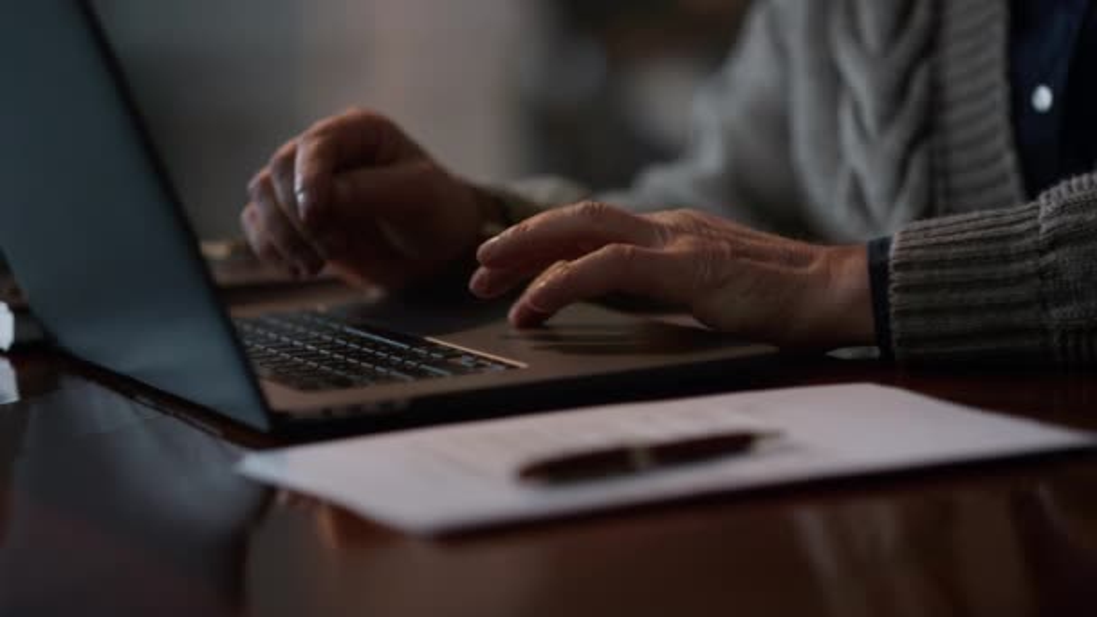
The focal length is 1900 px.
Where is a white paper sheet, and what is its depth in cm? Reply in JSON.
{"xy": [500, 450], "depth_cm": 75.7}
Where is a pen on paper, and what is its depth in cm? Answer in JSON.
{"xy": [639, 457], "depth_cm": 74.2}
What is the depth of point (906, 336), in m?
1.00
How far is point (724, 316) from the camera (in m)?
1.02
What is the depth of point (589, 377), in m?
0.90
